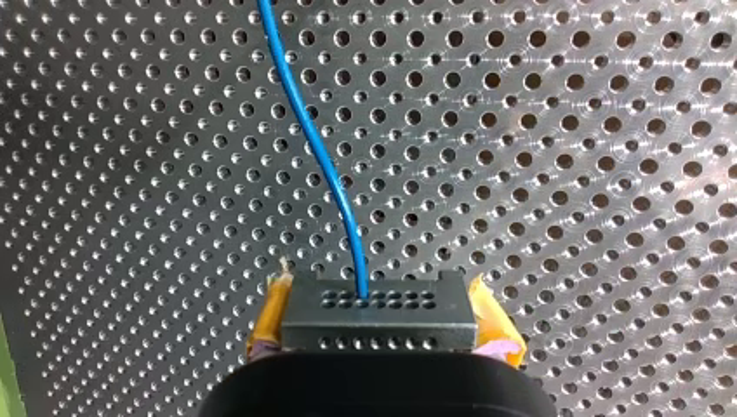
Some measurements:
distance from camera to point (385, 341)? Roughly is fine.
4 inches.
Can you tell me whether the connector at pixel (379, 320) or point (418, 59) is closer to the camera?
The connector at pixel (379, 320).
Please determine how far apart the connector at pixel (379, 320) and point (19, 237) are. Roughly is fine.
15 inches.
